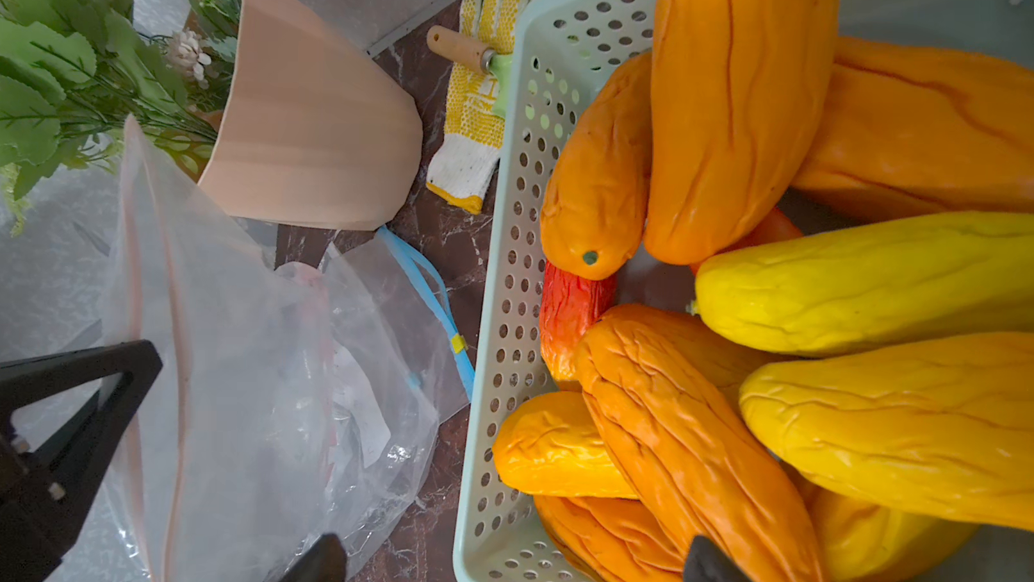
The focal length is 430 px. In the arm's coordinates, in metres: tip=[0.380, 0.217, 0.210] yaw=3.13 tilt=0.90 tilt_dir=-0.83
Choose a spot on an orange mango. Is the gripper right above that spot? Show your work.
Orange mango: pixel (694, 451)
Where the gripper would land: (681, 473)
Error right in the image ≈ 0.006 m
Error up in the image ≈ 0.008 m
Image right, in the arm's axes = (cos(yaw), sin(yaw)) = (cos(3.13), sin(3.13)) = (-1.000, 0.012)
Image up, in the arm's axes = (-sin(yaw), cos(yaw)) = (-0.012, -1.000)
Move = error right × image right + error up × image up = 0.006 × (-1.000, 0.012) + 0.008 × (-0.012, -1.000) = (-0.006, -0.008) m
New position = tip + move = (0.380, 0.217) + (-0.006, -0.008) = (0.374, 0.209) m
Distance to move = √((-0.006)² + (-0.008)²) = 0.010 m
Lined up (within 0.02 m)? 0.010 < 0.02, so yes
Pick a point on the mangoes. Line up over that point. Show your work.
Mangoes: pixel (907, 277)
Where the gripper would land: (681, 473)
Error right in the image ≈ 0.074 m
Error up in the image ≈ 0.068 m
Image right, in the arm's axes = (cos(yaw), sin(yaw)) = (cos(3.13), sin(3.13)) = (-1.000, 0.012)
Image up, in the arm's axes = (-sin(yaw), cos(yaw)) = (-0.012, -1.000)
Move = error right × image right + error up × image up = 0.074 × (-1.000, 0.012) + 0.068 × (-0.012, -1.000) = (-0.075, -0.067) m
New position = tip + move = (0.380, 0.217) + (-0.075, -0.067) = (0.305, 0.150) m
Distance to move = √((-0.075)² + (-0.067)²) = 0.101 m
Lined up before the move (within 0.02 m)? 0.101 ≥ 0.02, so no
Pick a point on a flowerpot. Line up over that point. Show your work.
Flowerpot: pixel (308, 138)
Where the gripper would land: (681, 473)
Error right in the image ≈ -0.275 m
Error up in the image ≈ 0.213 m
Image right, in the arm's axes = (cos(yaw), sin(yaw)) = (cos(3.13), sin(3.13)) = (-1.000, 0.012)
Image up, in the arm's axes = (-sin(yaw), cos(yaw)) = (-0.012, -1.000)
Move = error right × image right + error up × image up = -0.275 × (-1.000, 0.012) + 0.213 × (-0.012, -1.000) = (0.272, -0.216) m
New position = tip + move = (0.380, 0.217) + (0.272, -0.216) = (0.652, 0.001) m
Distance to move = √(0.272² + (-0.216)²) = 0.347 m
Lined up before the move (within 0.02 m)? 0.347 ≥ 0.02, so no
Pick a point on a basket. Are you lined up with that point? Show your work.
Basket: pixel (495, 352)
Where the gripper would land: (681, 473)
Error right in the image ≈ -0.119 m
Error up in the image ≈ 0.049 m
Image right, in the arm's axes = (cos(yaw), sin(yaw)) = (cos(3.13), sin(3.13)) = (-1.000, 0.012)
Image up, in the arm's axes = (-sin(yaw), cos(yaw)) = (-0.012, -1.000)
Move = error right × image right + error up × image up = -0.119 × (-1.000, 0.012) + 0.049 × (-0.012, -1.000) = (0.118, -0.050) m
New position = tip + move = (0.380, 0.217) + (0.118, -0.050) = (0.498, 0.167) m
Distance to move = √(0.118² + (-0.050)²) = 0.128 m
Lined up (within 0.02 m)? 0.128 ≥ 0.02, so no
